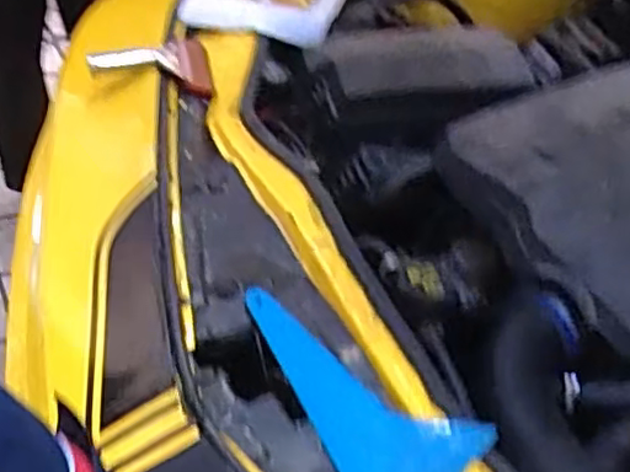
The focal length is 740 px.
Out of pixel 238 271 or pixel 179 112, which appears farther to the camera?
pixel 179 112

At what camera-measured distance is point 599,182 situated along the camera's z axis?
936 mm

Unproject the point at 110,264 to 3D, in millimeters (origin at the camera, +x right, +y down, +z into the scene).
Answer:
(-237, 31, 840)

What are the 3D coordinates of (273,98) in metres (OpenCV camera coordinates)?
(-0.067, -0.189, 1.094)

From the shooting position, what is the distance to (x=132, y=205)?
845mm

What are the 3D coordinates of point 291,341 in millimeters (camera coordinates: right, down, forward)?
(-26, 103, 733)

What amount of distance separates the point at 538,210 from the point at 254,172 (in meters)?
0.317

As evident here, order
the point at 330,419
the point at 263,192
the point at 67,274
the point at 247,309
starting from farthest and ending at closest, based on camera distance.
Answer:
the point at 67,274, the point at 263,192, the point at 247,309, the point at 330,419

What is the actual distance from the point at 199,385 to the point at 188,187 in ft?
0.935

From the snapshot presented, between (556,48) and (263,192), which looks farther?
(556,48)

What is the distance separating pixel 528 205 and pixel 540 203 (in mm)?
13

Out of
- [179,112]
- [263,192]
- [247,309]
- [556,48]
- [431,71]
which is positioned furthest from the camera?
[556,48]

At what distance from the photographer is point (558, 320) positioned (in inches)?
33.94

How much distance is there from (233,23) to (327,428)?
70.1 centimetres

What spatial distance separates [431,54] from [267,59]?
22.2cm

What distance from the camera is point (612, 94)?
3.493 ft

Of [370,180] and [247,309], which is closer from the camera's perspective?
[247,309]

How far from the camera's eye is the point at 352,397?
676 millimetres

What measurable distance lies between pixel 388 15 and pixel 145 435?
2.621ft

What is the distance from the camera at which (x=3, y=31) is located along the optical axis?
5.414 feet

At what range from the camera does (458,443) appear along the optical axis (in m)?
0.635

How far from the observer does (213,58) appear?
108.7 centimetres

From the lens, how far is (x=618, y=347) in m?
0.824
